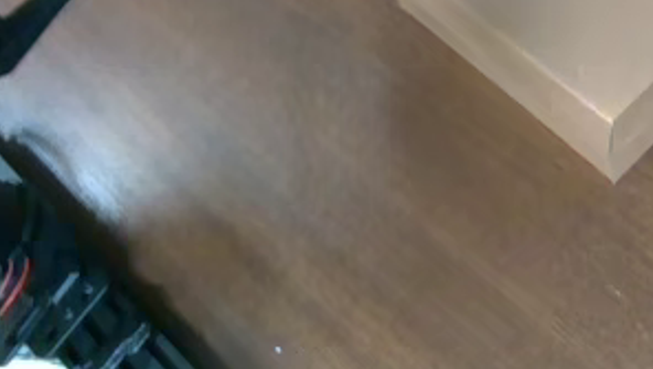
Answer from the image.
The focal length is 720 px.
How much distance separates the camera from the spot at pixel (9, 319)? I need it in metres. Somewhere near 0.477 m.
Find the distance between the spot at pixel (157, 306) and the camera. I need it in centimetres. That's 48.8 cm.
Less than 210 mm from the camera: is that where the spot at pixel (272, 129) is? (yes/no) No
